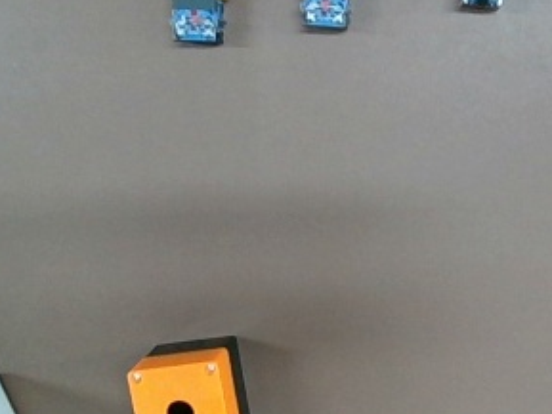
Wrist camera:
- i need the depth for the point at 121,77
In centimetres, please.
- about 62.8 cm
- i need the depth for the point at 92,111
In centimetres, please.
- about 63.7 cm
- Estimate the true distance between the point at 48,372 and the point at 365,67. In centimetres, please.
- about 37.7 cm
